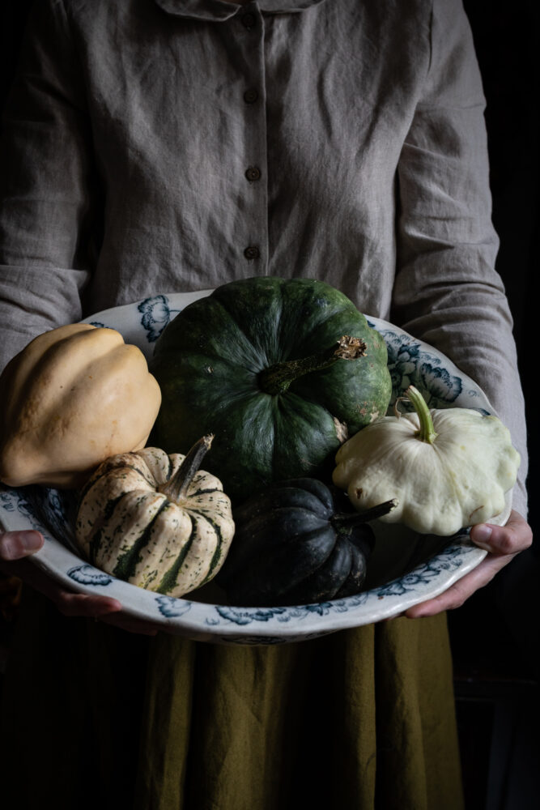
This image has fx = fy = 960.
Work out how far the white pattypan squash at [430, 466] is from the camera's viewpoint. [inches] about 27.9 in
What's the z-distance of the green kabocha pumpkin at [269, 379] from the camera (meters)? about 0.764 m
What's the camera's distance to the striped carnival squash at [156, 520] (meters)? about 0.669 m
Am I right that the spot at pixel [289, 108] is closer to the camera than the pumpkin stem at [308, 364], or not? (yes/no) no
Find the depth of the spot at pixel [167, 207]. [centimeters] about 92.3 cm
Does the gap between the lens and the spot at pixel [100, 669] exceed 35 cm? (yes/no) yes
